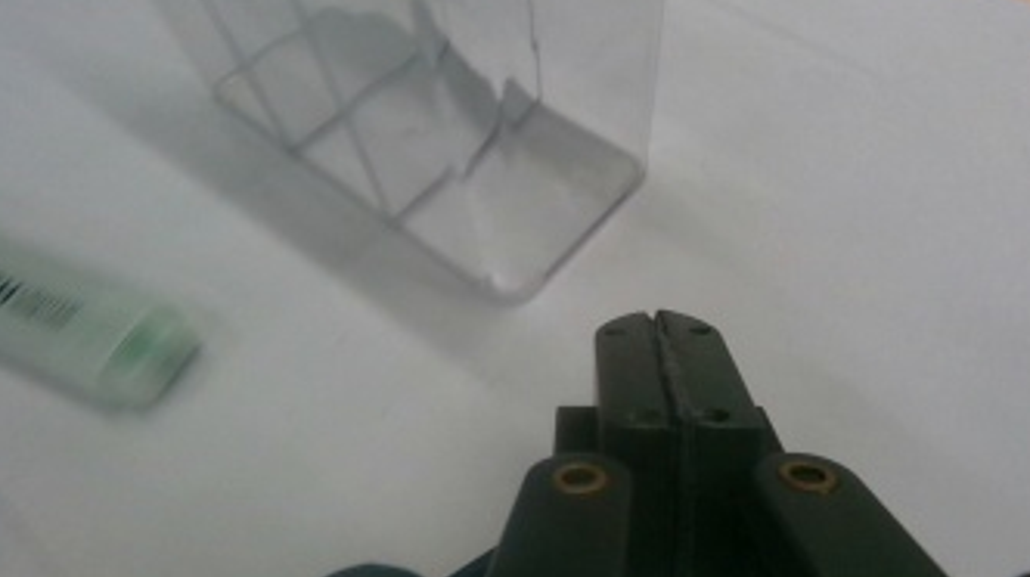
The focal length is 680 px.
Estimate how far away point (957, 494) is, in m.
0.143
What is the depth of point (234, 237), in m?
0.178
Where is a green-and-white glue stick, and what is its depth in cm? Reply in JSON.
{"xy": [29, 308], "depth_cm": 15.1}
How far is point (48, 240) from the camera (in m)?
0.179
